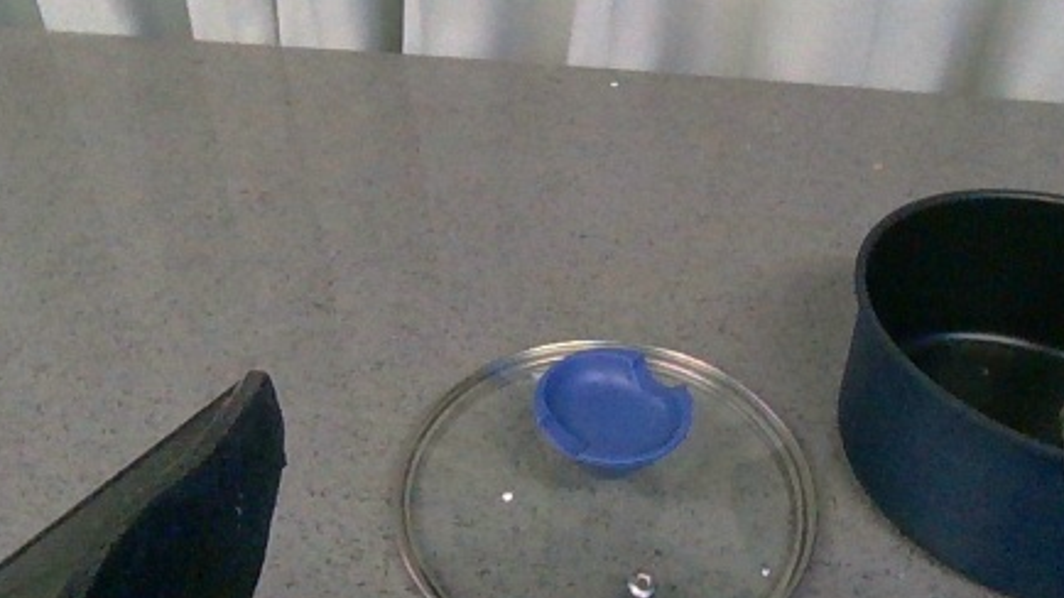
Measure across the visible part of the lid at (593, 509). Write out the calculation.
True span: about 16.6 cm
Edges: (400, 509), (815, 509)
Span in the image = 815 - 400 = 415 px
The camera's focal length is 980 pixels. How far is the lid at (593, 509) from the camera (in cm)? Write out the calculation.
Depth = focal length * true span / span in the image = 980 * 16.6 / 415 = 39.2 cm
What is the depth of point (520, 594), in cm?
35.9
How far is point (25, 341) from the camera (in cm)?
47.8
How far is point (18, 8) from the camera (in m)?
0.826
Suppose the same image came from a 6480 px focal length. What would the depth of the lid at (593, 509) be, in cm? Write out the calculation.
Depth = focal length * true span / span in the image = 6480 * 16.6 / 415 = 259.2 cm
